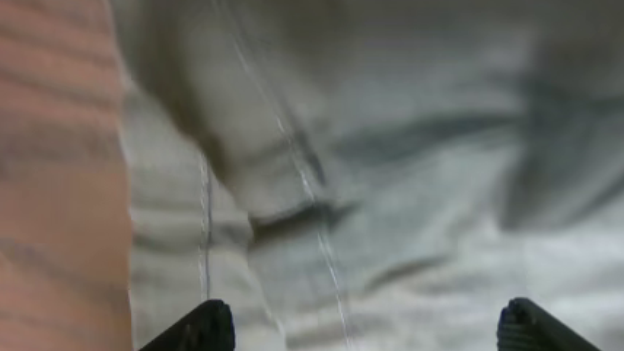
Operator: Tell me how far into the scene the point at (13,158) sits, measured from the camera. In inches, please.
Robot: 4 inches
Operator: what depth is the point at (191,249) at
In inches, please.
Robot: 5 inches
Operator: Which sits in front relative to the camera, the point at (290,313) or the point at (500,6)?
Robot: The point at (500,6)
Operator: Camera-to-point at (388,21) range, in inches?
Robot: 3 inches
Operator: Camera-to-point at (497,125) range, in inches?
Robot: 4 inches
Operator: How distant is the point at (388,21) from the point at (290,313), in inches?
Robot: 3 inches
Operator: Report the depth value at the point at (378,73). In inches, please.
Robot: 4 inches
